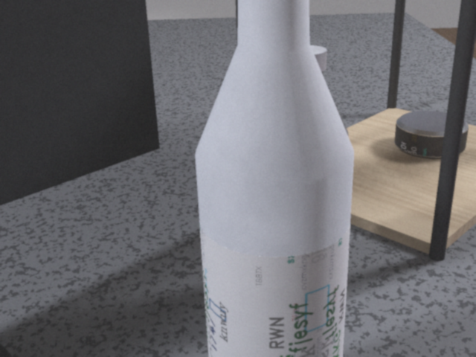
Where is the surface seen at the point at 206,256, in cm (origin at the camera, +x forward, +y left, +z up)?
(28.8, 1.6, -3.8)

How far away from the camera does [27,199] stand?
0.658 metres

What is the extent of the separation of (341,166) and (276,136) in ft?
0.112

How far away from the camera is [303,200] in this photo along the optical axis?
252 millimetres

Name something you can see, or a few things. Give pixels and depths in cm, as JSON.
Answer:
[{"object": "can", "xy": [424, 134], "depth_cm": 68.4}]

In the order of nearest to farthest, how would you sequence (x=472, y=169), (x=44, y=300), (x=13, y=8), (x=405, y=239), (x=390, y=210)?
(x=13, y=8), (x=44, y=300), (x=405, y=239), (x=390, y=210), (x=472, y=169)

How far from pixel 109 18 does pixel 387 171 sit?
36.4 centimetres

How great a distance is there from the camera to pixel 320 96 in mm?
255

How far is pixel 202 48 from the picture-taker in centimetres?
132.4

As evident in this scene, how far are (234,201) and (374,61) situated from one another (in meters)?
0.987

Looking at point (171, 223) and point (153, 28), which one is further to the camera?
point (153, 28)

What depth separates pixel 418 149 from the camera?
2.277 ft

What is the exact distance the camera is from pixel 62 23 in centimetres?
43.3

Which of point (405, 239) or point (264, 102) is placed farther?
point (405, 239)

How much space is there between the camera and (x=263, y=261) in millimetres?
264

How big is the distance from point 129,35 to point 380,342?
0.309m

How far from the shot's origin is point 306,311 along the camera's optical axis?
0.912ft

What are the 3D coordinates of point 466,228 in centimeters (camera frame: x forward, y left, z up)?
(56.4, -22.1, -4.9)
